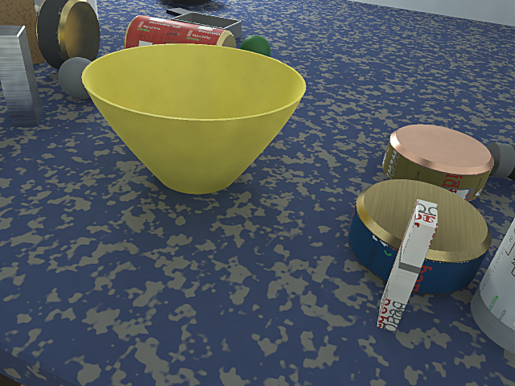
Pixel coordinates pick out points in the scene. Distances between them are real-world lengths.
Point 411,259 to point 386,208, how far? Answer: ~0.071 meters
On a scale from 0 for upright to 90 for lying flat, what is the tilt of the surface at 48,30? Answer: ~17 deg
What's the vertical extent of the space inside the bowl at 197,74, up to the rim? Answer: ~0.079 meters
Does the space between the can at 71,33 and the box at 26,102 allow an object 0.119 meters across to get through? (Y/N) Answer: N
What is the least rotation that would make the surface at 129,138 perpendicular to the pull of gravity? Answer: ~61 deg
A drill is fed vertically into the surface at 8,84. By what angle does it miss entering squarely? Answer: ~90 deg
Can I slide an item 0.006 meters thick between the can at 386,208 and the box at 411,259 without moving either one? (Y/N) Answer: Y
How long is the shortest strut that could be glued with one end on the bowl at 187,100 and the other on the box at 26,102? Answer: ~0.089 meters
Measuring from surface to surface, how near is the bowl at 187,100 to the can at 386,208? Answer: ~0.071 meters
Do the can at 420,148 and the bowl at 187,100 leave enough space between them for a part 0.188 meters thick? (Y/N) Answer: N
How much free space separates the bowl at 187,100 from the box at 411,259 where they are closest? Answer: ~0.102 meters
